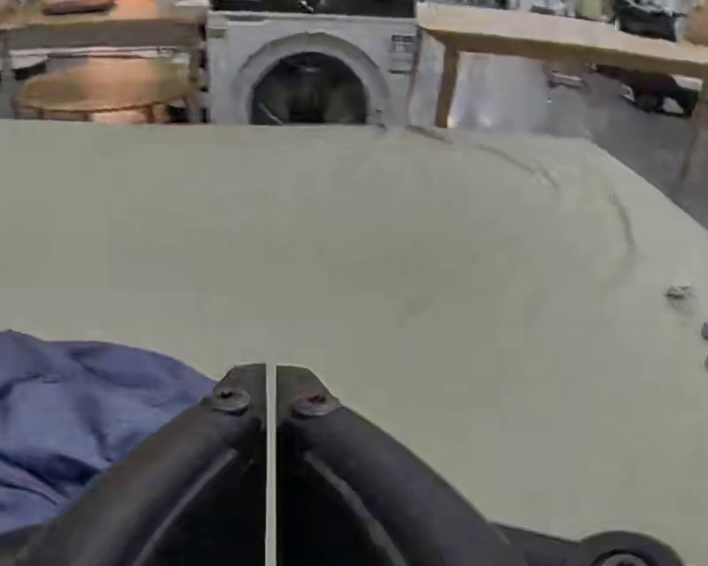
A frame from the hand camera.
[request] quick q: the spot at pixel <352, 260> under 30 centimeters from the cam?
[reply] No
[request] quick q: the spot at pixel <234, 168> under 40 centimeters from the cam?
[reply] No
[request] quick q: the spot at pixel <64, 258> under 30 centimeters from the cam?
[reply] No
[request] quick q: the spot at pixel <448, 194> under 130 centimeters from the cam?
[reply] Yes
[request] quick q: the spot at pixel <175, 399> under 20 centimeters from the cam?
[reply] No
[request] quick q: the spot at pixel <18, 9> under 80 centimeters from the cam?
[reply] No
[request] how far away is the spot at pixel <430, 415> from the camera in this shot
[reply] 41.9 centimeters
[request] Could you work out the distance between the spot at pixel <18, 9> and the spot at pixel <352, 260>?
[reply] 157.7 centimeters
